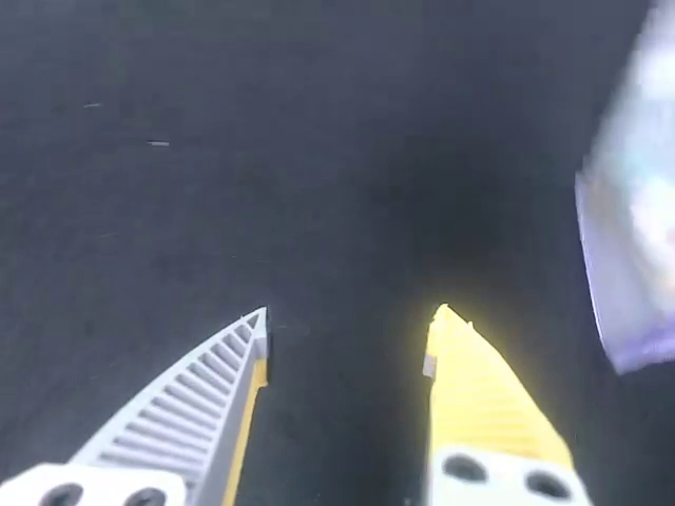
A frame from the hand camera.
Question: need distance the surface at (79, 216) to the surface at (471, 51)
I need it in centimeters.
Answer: 23.8

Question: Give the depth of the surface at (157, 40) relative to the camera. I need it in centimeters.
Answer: 25.6

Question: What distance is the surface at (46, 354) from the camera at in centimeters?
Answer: 25.2

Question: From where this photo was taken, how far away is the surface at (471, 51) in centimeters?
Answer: 28.3

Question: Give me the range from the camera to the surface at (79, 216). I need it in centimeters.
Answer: 25.3

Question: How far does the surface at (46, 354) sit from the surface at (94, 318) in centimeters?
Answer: 3.0

